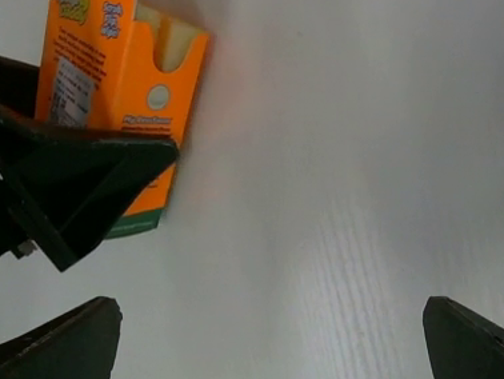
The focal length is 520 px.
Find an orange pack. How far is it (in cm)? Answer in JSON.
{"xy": [120, 67], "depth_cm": 23.6}
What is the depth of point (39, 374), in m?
0.103
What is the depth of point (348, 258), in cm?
24.4
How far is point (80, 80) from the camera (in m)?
0.252
